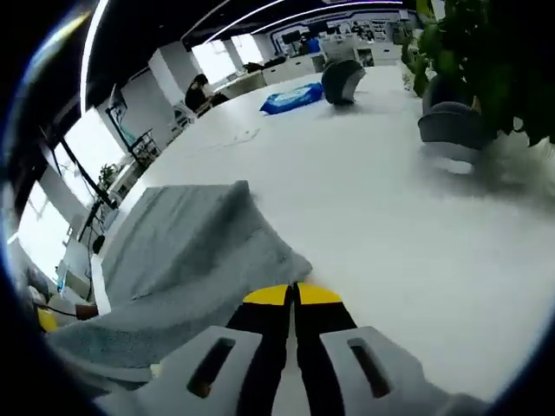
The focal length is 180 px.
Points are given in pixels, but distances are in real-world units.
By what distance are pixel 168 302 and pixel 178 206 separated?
0.192 meters

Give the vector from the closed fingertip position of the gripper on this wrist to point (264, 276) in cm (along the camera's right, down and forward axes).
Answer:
(-3.2, 1.2, 3.0)

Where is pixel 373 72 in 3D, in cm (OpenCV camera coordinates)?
(32.7, -49.4, 50.7)

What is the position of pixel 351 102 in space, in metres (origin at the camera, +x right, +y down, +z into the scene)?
(0.145, -0.224, 0.349)

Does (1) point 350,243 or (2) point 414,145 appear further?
(2) point 414,145

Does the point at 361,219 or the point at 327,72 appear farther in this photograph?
the point at 327,72

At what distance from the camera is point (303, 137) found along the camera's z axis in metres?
0.314

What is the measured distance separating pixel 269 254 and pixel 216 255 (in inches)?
2.83

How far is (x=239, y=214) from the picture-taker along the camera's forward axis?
227 mm

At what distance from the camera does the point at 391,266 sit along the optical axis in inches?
5.09

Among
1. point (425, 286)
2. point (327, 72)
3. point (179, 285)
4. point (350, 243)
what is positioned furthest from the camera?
point (327, 72)

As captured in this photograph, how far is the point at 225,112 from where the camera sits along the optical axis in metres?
0.759

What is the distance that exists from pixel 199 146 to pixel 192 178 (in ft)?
0.682

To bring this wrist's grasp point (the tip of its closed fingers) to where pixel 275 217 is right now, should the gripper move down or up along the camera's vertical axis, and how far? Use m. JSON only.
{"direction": "up", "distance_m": 0.038}

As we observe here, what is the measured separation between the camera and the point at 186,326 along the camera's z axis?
0.445ft

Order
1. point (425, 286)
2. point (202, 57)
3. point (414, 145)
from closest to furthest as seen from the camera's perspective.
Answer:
1. point (425, 286)
2. point (414, 145)
3. point (202, 57)

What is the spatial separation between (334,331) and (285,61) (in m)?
2.902

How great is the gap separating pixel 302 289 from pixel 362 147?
0.216 meters

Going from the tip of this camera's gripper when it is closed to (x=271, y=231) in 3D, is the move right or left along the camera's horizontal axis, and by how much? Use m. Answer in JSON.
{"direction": "left", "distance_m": 0.027}

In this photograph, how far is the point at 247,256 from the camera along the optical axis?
182mm

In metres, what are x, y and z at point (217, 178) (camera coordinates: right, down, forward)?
(-0.134, -0.047, 0.332)

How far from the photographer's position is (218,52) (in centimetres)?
403.4

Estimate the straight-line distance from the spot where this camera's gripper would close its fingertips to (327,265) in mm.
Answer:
36

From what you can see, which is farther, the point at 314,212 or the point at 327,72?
the point at 327,72

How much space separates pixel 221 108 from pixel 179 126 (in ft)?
10.149

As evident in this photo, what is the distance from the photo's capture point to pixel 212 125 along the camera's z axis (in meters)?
0.675

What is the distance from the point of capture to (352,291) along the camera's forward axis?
13.0 cm
